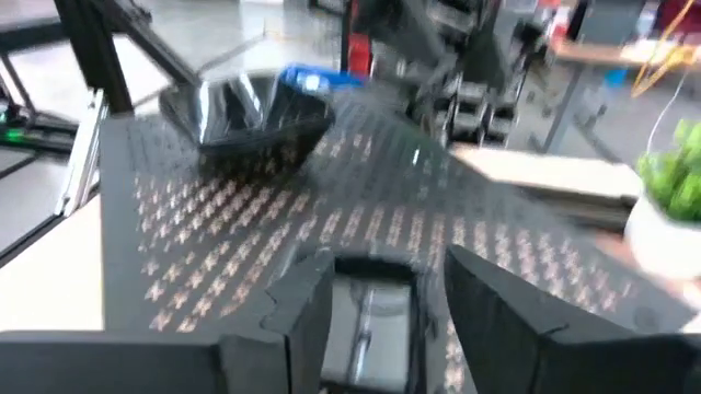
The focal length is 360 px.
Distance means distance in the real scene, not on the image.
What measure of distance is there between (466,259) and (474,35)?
22.6 cm

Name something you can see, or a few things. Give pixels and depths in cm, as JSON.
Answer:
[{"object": "small black plate", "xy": [371, 310], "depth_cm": 14.9}]

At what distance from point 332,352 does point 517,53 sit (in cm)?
26.7

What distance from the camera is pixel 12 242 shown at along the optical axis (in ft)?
1.216

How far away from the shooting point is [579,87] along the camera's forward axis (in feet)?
6.621

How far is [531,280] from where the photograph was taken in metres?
0.168

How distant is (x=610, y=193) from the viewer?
0.487 meters

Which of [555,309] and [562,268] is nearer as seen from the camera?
[555,309]

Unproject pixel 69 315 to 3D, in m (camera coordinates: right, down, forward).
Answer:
(-0.249, 0.103, 0.307)

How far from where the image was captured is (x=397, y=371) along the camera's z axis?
0.128 metres

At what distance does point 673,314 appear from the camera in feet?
0.515

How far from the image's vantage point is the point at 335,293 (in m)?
0.154

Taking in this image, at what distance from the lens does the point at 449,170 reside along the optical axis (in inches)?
9.76

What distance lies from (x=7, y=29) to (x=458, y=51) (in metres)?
0.620

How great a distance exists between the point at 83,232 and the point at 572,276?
462mm

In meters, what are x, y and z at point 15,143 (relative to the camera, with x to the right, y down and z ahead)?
(-0.489, -0.080, 0.507)

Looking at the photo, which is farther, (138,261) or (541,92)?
(541,92)

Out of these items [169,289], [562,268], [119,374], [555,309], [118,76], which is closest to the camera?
[119,374]
